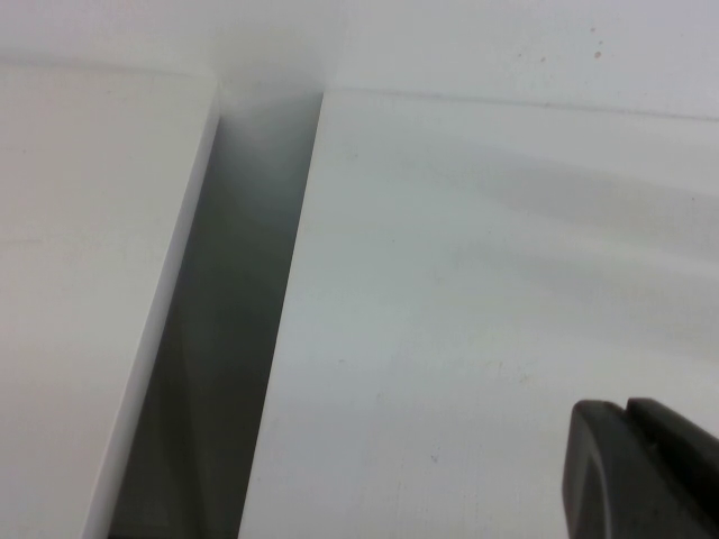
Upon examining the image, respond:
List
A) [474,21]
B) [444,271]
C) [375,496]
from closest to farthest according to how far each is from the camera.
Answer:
[375,496] < [444,271] < [474,21]

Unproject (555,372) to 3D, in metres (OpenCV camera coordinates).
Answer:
(0.094, 0.048, 0.326)

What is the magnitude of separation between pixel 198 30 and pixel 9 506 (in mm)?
370

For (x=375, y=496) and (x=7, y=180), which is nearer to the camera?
(x=375, y=496)

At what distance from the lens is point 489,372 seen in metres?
0.324

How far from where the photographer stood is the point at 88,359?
30.9 cm

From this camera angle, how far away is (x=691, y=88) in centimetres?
51.8

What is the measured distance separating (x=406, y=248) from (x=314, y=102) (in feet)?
0.649

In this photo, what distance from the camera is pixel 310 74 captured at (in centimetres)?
52.9

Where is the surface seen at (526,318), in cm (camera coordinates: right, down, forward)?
(8.7, 2.4, 35.5)

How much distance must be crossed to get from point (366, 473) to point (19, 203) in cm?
26.3

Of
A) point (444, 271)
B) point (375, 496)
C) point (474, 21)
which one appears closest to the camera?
point (375, 496)

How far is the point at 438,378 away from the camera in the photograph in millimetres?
318

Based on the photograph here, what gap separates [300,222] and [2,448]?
0.655 ft

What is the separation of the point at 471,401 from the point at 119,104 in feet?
1.125

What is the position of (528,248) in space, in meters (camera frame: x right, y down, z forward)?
(0.100, -0.014, 0.402)

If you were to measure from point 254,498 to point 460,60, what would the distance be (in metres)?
0.368

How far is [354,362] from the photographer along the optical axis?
1.060 feet

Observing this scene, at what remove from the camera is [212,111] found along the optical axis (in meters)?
0.512

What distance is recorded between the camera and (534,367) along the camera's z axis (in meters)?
0.328

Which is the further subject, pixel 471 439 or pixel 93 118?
pixel 93 118

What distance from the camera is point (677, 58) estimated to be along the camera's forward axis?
507 millimetres

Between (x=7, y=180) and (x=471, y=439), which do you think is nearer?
(x=471, y=439)
